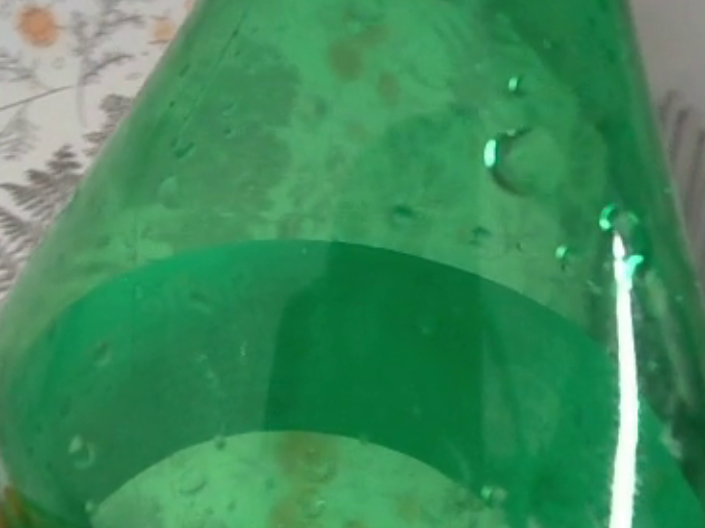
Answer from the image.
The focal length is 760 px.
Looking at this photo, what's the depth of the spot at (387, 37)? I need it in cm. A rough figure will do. 7cm
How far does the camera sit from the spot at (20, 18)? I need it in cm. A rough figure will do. 36cm
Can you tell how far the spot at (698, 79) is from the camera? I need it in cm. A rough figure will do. 70cm
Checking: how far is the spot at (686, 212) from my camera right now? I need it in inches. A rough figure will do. 26in
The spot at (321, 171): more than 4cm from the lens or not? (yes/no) yes
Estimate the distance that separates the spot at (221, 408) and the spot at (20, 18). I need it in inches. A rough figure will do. 14in
